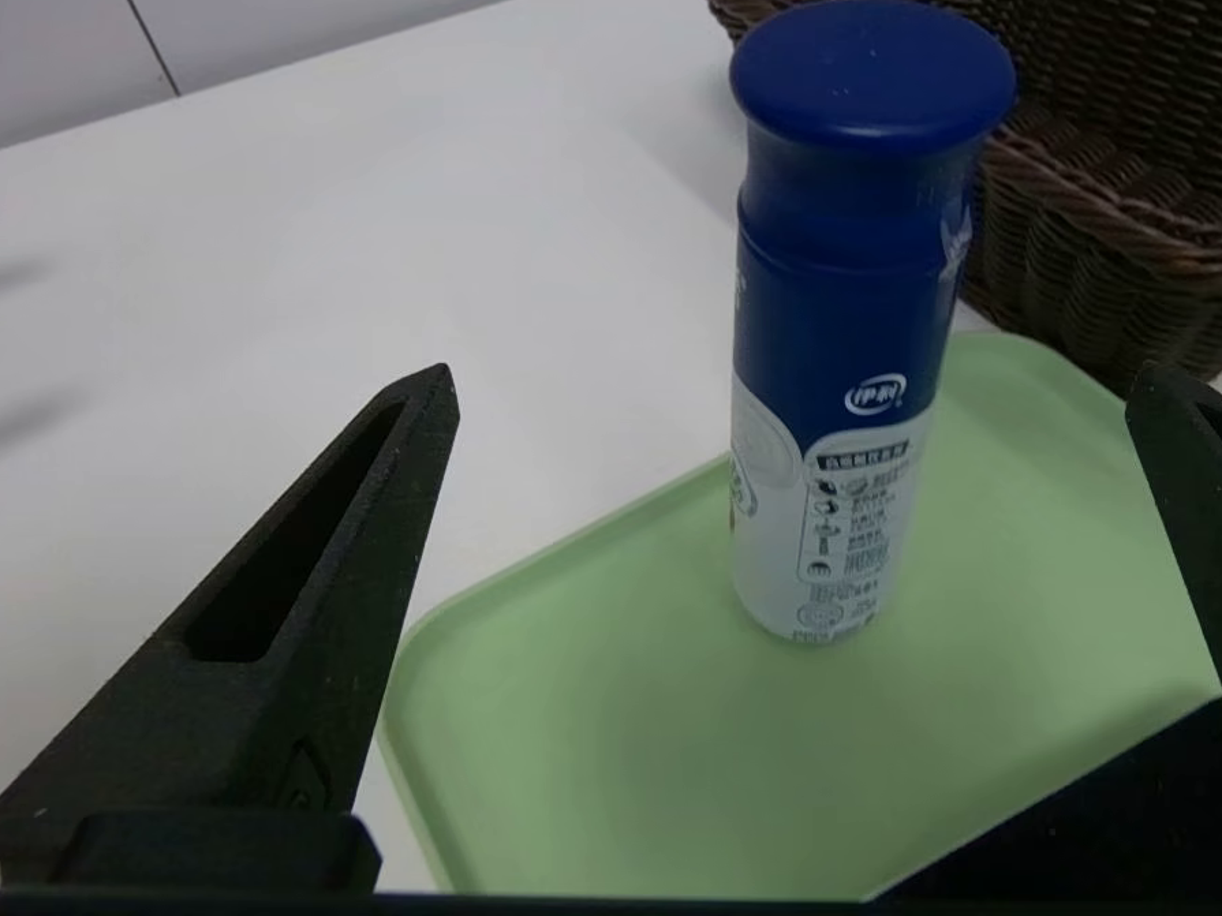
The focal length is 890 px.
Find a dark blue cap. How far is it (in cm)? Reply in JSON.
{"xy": [866, 74], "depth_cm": 14.7}
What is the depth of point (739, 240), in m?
0.17
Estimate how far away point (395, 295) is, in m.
0.39
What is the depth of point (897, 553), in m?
0.25
